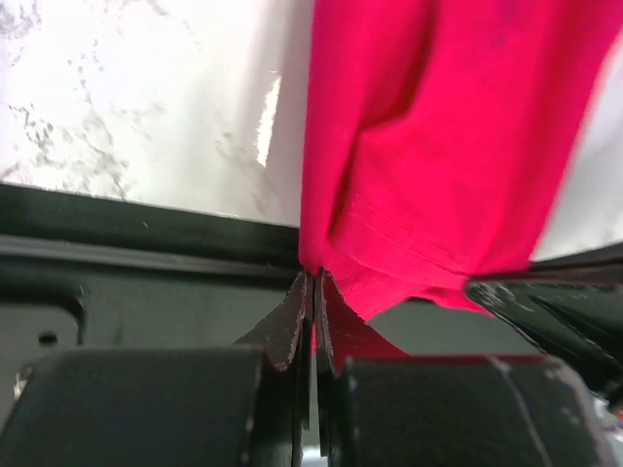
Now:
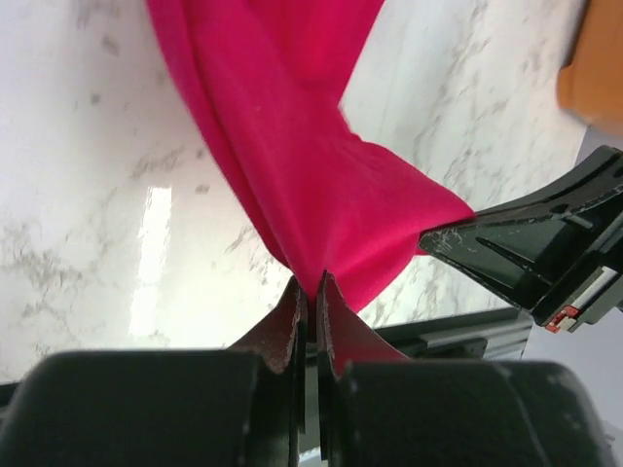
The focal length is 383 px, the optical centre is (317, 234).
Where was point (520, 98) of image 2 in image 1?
out of view
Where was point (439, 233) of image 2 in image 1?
moved
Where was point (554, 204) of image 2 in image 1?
moved
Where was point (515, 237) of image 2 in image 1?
moved
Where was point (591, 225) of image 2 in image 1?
out of view
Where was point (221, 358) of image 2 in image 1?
on the gripper
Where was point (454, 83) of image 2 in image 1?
out of view
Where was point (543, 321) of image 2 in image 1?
moved
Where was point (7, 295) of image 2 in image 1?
out of view
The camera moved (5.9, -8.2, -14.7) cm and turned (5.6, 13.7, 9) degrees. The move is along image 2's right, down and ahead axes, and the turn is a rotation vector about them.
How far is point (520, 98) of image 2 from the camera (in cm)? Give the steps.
Match in image 1: out of view, so can't triangulate
Depth by eye ≈ 50.9 cm
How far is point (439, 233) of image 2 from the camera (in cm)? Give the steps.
Match in image 1: it moved, so can't triangulate
Depth by eye ≈ 23.7 cm
